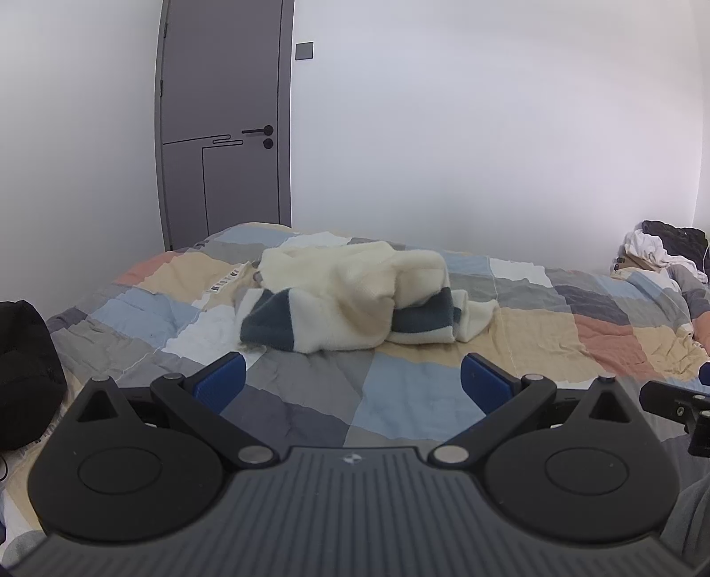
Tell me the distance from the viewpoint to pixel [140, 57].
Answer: 1.37 m
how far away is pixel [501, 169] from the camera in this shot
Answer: 1.34 m
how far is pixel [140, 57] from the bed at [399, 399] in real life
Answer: 2.27 m
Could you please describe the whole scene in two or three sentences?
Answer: A bed with a cover of blue, grey, tan and rust-coloured patches fills much of the view, with a cream and dark blue-grey blanket bunched up on it. Behind it are plain white walls and a grey door with a black handle, while a black bag sits at the left and a pile of dark and light fabric lies at the far right. Dark gripper parts with blue pads take up the foreground.
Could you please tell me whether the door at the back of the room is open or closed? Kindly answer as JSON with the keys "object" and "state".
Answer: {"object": "door", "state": "closed"}
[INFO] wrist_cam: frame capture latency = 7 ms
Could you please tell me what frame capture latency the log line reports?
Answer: 7 ms
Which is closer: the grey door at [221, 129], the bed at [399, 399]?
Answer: the bed
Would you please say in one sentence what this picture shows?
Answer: The picture shows a bed with a multicoloured patchwork-style cover and a crumpled blanket on it, seen from behind a dark gripper in a white-walled room.
